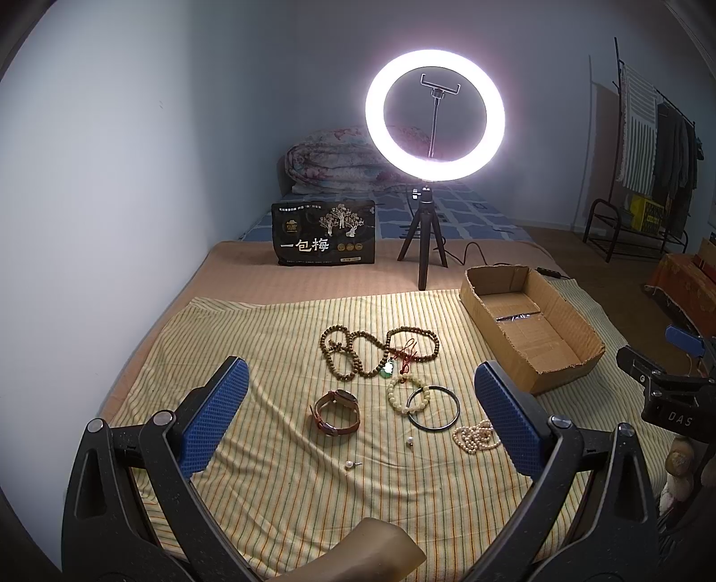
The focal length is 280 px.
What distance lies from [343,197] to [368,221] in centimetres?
66.3

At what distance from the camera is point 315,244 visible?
628 millimetres

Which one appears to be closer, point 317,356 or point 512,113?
point 317,356

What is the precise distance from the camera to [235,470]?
0.244 m

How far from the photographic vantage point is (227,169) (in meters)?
0.754

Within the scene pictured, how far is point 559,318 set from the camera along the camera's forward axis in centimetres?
40.8

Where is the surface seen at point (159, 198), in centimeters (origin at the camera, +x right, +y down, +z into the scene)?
(-42.8, -18.2, 46.2)

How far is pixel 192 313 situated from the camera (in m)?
0.480

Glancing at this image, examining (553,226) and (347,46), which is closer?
(347,46)

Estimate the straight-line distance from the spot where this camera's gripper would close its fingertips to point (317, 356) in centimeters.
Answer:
29.3

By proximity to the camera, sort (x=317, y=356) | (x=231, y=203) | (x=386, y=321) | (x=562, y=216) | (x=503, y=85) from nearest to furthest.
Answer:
(x=317, y=356), (x=386, y=321), (x=231, y=203), (x=503, y=85), (x=562, y=216)

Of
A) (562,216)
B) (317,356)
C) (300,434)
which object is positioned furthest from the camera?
(562,216)

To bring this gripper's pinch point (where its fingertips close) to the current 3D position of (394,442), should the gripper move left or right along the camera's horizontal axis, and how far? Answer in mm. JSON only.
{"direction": "right", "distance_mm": 43}

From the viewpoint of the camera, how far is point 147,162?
1.306 feet

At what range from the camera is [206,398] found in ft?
0.245

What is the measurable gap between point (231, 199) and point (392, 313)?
2.140 ft

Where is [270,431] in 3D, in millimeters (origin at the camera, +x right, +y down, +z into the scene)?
(-109, 186, 296)

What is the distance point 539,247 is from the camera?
2.430 feet

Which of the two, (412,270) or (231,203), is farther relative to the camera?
(231,203)

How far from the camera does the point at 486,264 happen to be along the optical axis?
63.6 centimetres

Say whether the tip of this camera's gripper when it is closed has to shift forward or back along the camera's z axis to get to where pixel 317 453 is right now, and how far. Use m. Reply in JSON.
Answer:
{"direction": "forward", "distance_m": 0.140}

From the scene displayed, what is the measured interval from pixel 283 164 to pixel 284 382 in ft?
3.984

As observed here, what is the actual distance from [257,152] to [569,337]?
3.794ft

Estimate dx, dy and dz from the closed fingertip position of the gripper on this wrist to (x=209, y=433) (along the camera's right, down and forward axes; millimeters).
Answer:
(-48, 15, -60)

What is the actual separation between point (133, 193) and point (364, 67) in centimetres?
141.7

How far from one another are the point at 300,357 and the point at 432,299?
275 mm

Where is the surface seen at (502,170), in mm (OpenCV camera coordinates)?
(1030, -799, 1661)
